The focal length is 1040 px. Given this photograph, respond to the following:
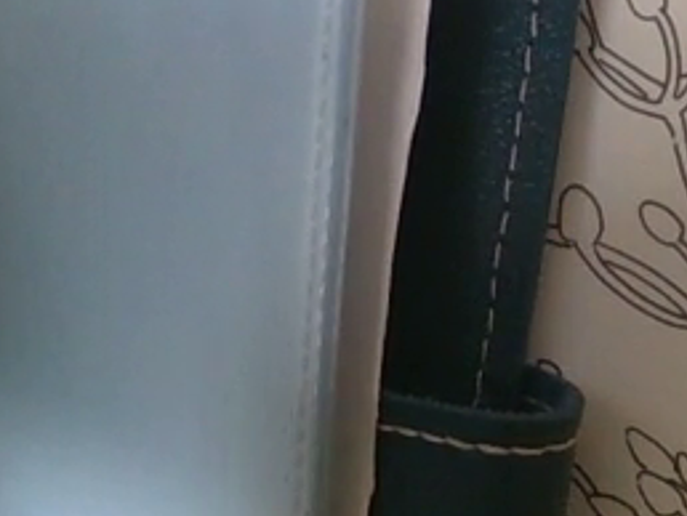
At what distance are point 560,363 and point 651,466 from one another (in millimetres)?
13

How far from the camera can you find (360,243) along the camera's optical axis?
86 mm

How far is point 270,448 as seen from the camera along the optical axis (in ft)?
0.296

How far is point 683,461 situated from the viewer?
91mm

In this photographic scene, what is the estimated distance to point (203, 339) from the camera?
93mm

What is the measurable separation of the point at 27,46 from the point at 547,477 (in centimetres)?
6.1

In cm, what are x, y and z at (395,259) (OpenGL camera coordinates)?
(0.5, 0.0, -9.2)

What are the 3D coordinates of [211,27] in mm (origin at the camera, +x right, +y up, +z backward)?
(-11, 19, -88)

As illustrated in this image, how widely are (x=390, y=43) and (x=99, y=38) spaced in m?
0.028

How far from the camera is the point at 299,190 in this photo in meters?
0.086

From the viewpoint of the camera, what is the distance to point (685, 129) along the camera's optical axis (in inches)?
3.53

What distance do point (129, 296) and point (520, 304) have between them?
0.115 feet

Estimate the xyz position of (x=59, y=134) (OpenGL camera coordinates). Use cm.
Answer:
(-2.5, 1.1, -9.9)

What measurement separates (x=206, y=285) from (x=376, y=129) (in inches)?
0.81

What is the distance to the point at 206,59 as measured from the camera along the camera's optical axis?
0.292ft

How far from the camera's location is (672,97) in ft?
0.295

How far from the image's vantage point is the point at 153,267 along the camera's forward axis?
9.5 centimetres
